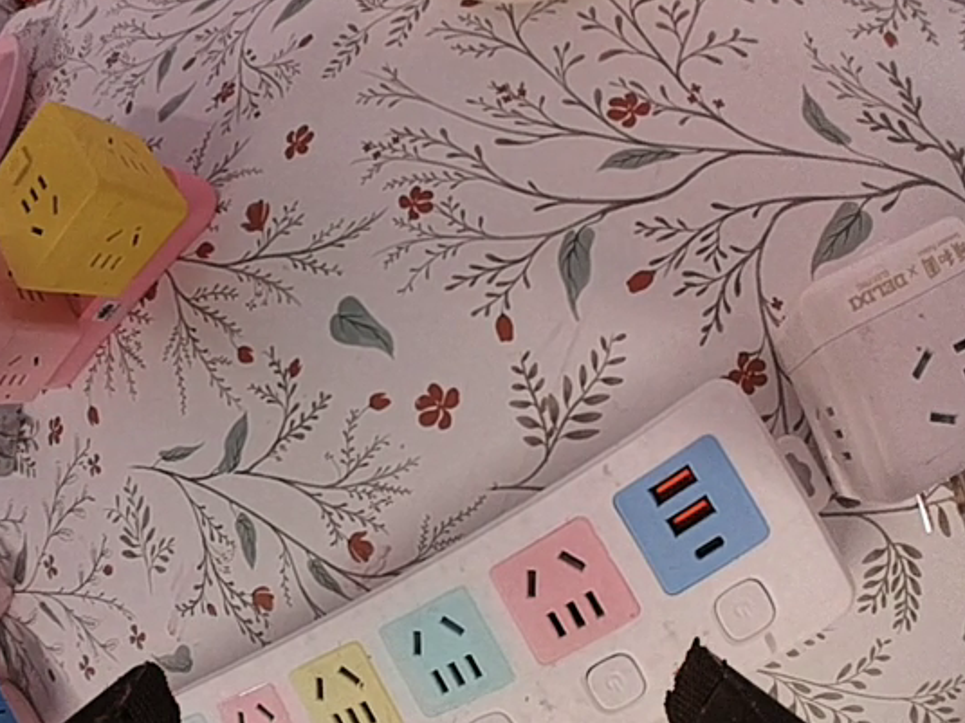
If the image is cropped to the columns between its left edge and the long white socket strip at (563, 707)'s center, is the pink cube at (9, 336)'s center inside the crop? yes
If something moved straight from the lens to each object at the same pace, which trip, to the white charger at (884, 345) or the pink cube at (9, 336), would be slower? the pink cube
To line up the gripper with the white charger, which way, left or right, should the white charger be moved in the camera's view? left
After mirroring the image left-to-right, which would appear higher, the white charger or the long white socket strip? the white charger
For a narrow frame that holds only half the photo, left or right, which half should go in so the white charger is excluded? left
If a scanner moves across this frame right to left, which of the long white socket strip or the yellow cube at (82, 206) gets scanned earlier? the long white socket strip
